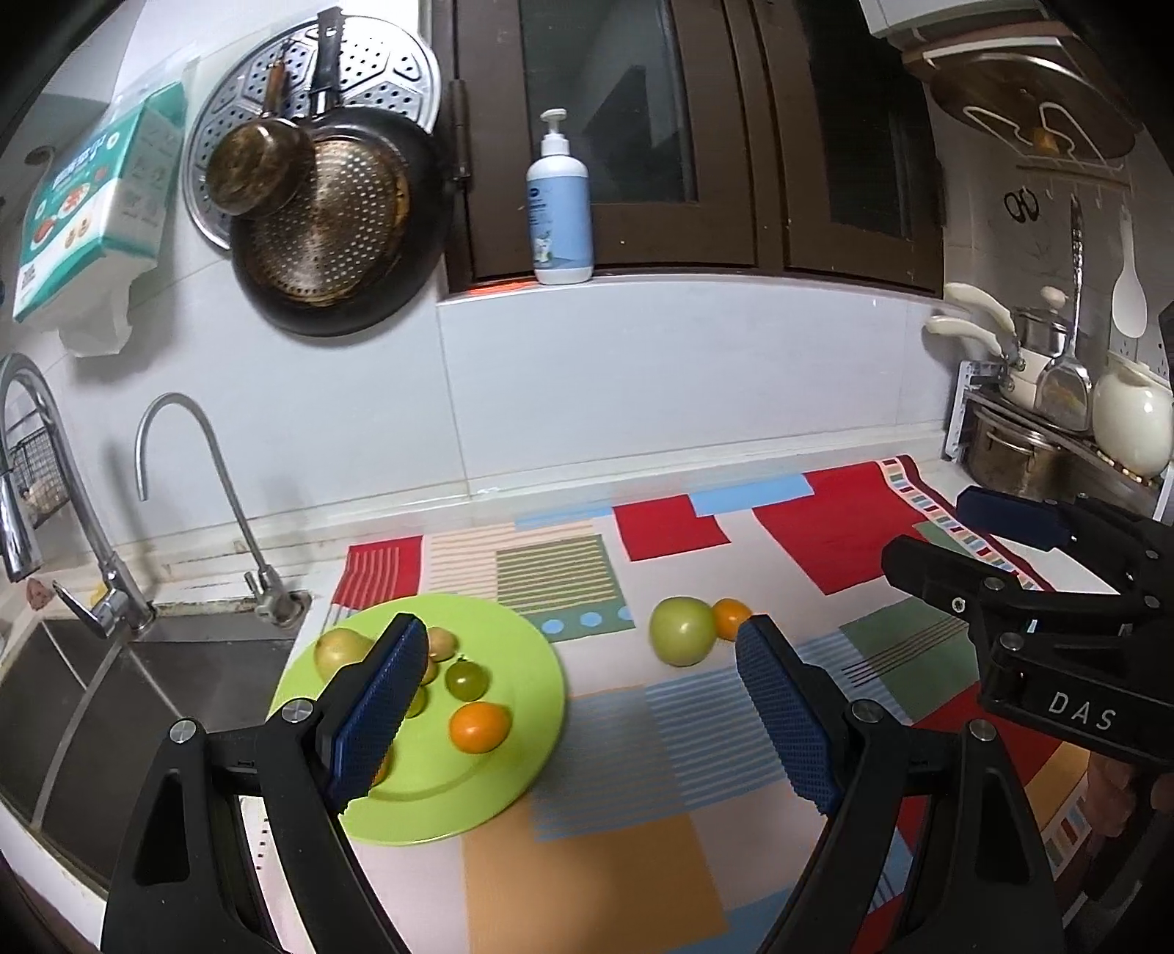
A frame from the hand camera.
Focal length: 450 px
Q1. To touch the bottle at x=556, y=180, would the camera have to travel farther than the orange at x=478, y=726 is from it?
a. no
b. yes
A1. b

Q2. Is the green fruit at x=682, y=630's pixel column index in the image higher than the orange at x=478, y=726's?
a. yes
b. no
A2. a

